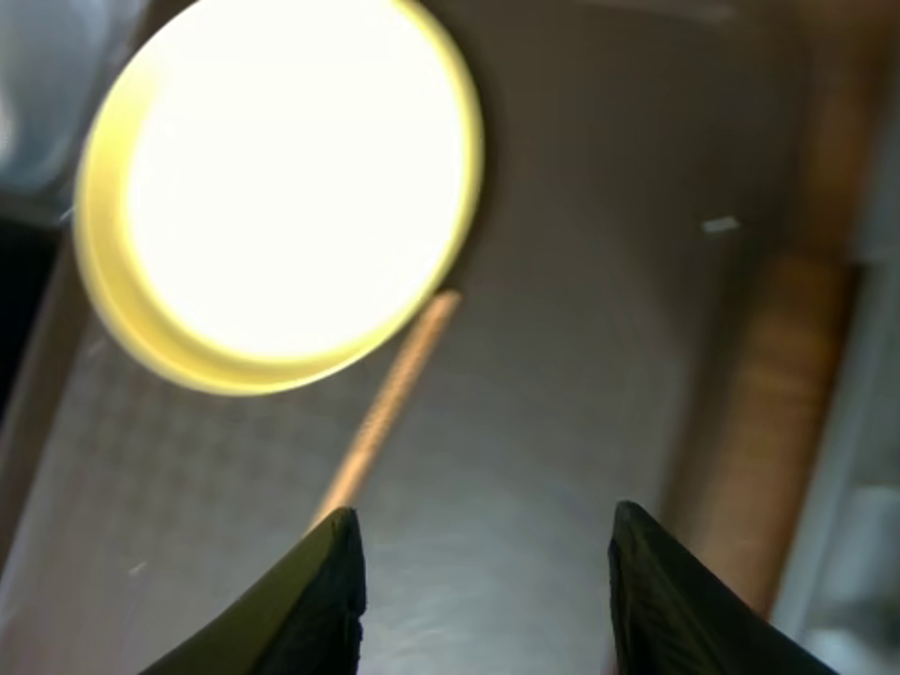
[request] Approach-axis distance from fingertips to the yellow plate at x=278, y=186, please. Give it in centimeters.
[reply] 20.8 cm
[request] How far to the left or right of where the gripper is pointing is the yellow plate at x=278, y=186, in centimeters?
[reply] Left by 9.1 cm
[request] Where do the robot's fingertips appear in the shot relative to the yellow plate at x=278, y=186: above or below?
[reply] Below
